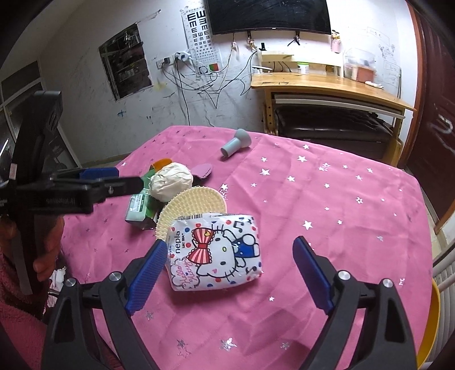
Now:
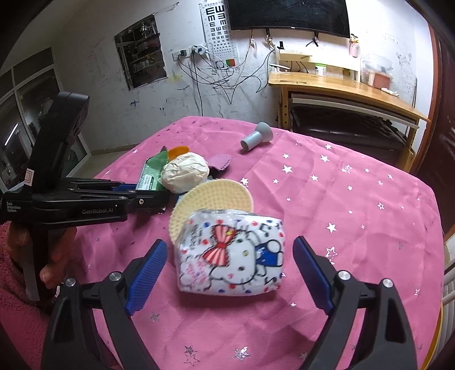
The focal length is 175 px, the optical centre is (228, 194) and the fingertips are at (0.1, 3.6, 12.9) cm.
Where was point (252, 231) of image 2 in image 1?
[227, 229]
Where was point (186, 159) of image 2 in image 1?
[171, 169]
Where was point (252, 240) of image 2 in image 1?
[228, 237]
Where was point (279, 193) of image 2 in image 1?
[257, 195]
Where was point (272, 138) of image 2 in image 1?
[251, 143]
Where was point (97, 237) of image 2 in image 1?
[94, 248]
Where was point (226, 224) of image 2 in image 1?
[203, 226]
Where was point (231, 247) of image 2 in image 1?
[211, 246]
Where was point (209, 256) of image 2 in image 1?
[193, 256]
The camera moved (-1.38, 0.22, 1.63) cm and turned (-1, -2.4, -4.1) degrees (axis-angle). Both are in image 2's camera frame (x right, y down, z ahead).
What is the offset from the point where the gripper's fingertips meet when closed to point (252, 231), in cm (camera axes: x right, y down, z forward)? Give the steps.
In image 1: (227, 229)
Lens distortion: small
With the camera's turn undone = (227, 229) rotated by (1, 2.4, 4.1) degrees = (232, 226)
Parallax in x = 232 - 252 = -20 px
Pixels from centre = 232 - 228 = 4 px
Depth = (focal length * move right - pixels from centre * move ahead) / parallax = (175 * (-1.38) - 4 * 1.63) / (-20) = (-241.5 - 6.52) / (-20) = -248.02 / (-20) = 12.4 cm
Right of the camera = (x - centre x) * depth / focal length = (252 - 228) * 12.4 / 175 = 1.7 cm
Down from the camera = (y - centre y) * depth / focal length = (231 - 194) * 12.4 / 175 = 2.6 cm
From the fingertips = (right, down, depth) - fingertips = (1.7, 2.6, 12.4) - (0.1, 3.6, 12.9) = (1.6, -1.0, -0.5) cm
Would the fingertips close on that exact spot? maybe
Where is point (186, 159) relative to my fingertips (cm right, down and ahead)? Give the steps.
In image 1: (171, 169)
Lens distortion: small
With the camera's turn undone = (171, 169) rotated by (1, 2.4, 4.1) degrees = (181, 162)
Parallax in x = 181 - 186 = -5 px, too small to triangulate
Estimated depth ≈ 18.3 cm
Right of the camera = (x - centre x) * depth / focal length = (186 - 228) * 18.3 / 175 = -4.4 cm
Down from the camera = (y - centre y) * depth / focal length = (159 - 194) * 18.3 / 175 = -3.7 cm
From the fingertips = (right, down, depth) - fingertips = (-4.4, -3.7, 18.3) - (0.1, 3.6, 12.9) = (-4.5, -7.3, 5.4) cm
Would the fingertips close on that exact spot? no
